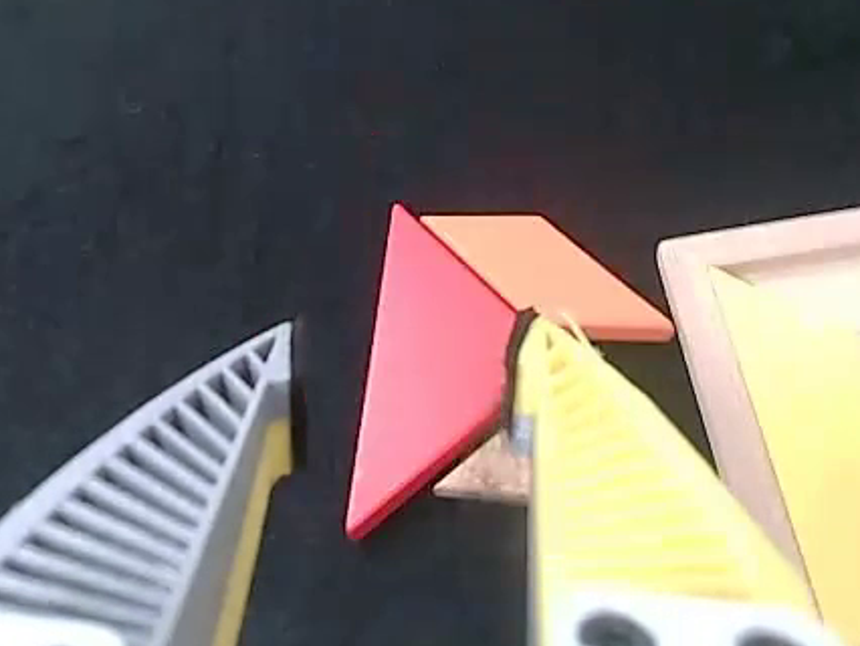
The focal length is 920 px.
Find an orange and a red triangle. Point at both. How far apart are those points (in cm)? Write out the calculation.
Orange: at (544, 271), depth ~ 24.4 cm
Red triangle: at (422, 384), depth ~ 22.8 cm
Difference across the image ~ 4.3 cm
Depth difference = 24.4 - 22.8 = 1.6 cm
Total distance = sqrt(difference across the image**2 + depth difference**2) = sqrt(4.3**2 + 1.6**2) = 4.6 cm
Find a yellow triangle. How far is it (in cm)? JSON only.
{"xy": [846, 445], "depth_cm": 20.9}
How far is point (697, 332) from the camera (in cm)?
22.8
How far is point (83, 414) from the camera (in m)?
0.25
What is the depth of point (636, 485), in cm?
9.8
